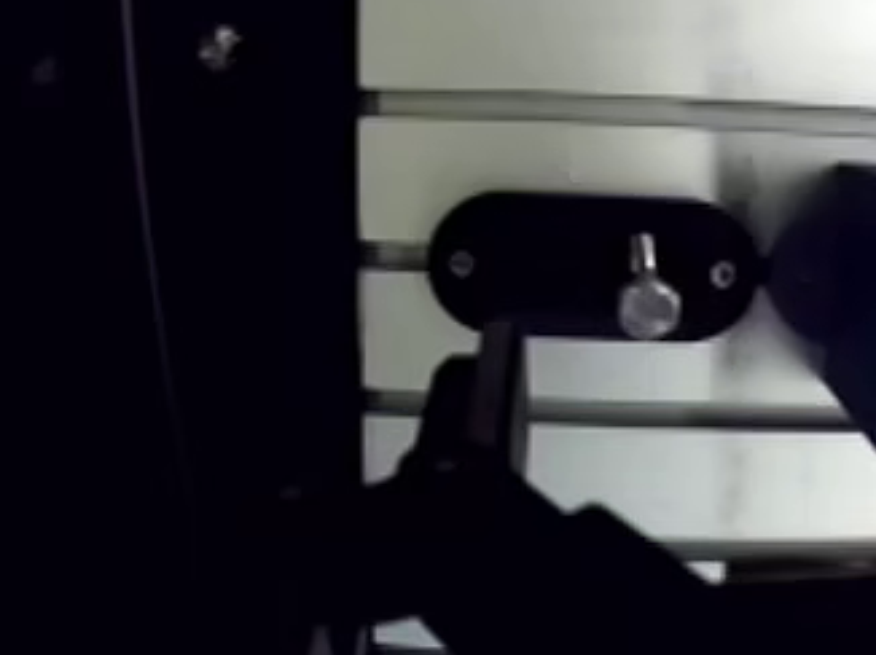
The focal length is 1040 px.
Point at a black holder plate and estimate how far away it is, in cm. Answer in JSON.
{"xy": [533, 245], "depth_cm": 32.1}
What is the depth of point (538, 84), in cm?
32.5
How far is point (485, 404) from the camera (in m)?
0.142
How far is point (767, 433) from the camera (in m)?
0.341
